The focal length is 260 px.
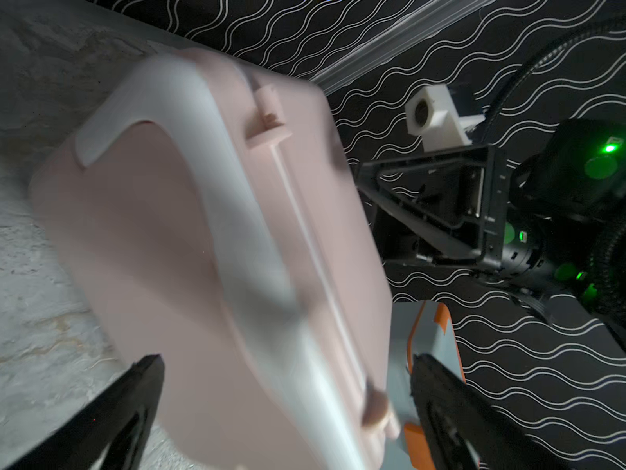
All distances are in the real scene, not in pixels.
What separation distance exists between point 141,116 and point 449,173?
0.19 meters

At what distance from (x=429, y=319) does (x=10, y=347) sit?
40.8cm

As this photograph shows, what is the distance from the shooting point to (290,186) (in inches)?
4.14

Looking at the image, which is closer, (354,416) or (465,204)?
(354,416)

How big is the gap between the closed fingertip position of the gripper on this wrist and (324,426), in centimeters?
2.7

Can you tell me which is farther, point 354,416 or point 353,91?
point 353,91

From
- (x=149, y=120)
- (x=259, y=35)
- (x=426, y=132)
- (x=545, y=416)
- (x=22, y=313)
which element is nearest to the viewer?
(x=149, y=120)

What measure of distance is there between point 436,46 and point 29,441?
641mm

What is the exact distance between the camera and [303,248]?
104mm

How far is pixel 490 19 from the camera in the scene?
1.374 feet

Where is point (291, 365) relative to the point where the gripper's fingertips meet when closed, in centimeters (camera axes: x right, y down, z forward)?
(0.0, -0.1, 0.2)

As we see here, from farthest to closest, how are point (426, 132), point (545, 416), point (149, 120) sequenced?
point (545, 416) > point (426, 132) > point (149, 120)

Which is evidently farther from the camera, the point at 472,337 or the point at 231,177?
the point at 472,337

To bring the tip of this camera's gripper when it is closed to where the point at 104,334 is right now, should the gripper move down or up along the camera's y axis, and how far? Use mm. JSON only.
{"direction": "down", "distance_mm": 20}

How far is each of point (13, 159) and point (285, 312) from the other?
198 mm

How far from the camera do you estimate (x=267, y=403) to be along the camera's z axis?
0.370 feet

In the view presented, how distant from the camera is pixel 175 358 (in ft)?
0.45

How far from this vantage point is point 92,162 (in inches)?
4.14

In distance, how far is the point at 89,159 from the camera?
0.345 ft

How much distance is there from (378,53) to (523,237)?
0.42 meters

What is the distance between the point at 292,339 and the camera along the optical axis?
9.8 cm

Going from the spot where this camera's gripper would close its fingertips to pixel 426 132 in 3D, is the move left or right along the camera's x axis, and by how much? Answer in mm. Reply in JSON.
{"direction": "right", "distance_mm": 93}

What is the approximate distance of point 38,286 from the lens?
0.15 metres

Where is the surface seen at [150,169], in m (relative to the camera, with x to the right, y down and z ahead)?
(-0.062, -0.024, 0.094)

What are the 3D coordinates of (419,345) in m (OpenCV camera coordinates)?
(0.123, 0.120, 0.327)

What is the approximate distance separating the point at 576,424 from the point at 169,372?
639mm

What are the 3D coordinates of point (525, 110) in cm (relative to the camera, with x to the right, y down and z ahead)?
(32.1, -17.8, 42.4)
